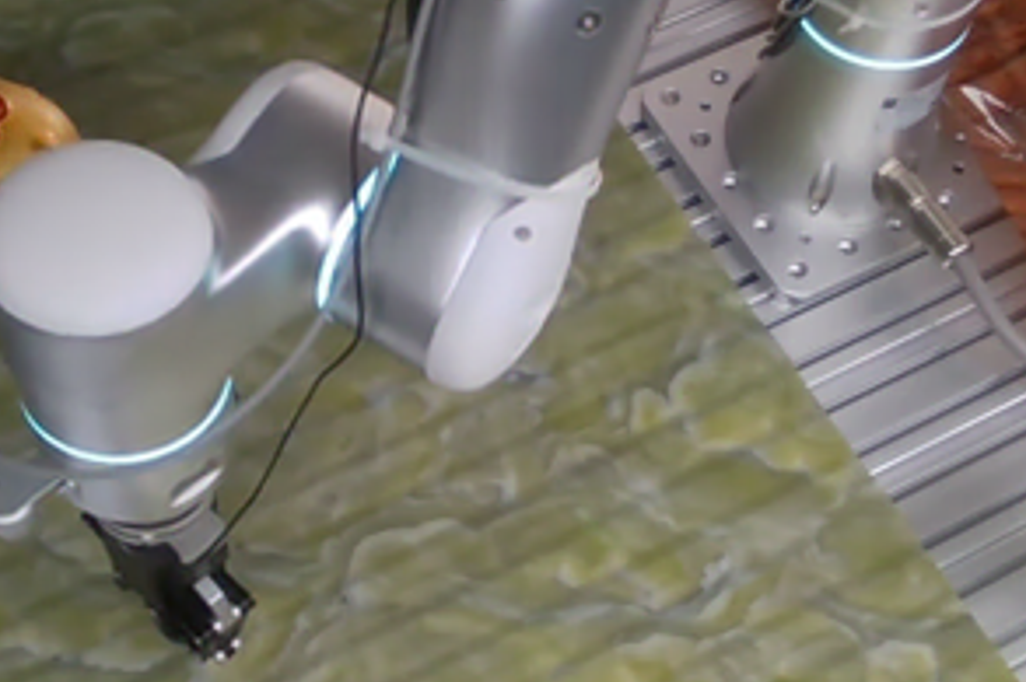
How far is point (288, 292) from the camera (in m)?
0.715
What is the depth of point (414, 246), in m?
0.695
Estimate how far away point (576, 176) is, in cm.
68.3
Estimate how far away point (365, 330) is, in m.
0.730
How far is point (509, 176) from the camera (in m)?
0.670
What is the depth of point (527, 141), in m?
0.661
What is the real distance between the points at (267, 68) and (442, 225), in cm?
12.0
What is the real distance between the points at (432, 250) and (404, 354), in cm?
5.7
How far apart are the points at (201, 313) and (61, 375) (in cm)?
6.4
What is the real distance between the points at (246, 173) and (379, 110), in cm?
7.9
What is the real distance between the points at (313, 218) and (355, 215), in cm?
2.0
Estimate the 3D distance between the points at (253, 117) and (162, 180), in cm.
8.8
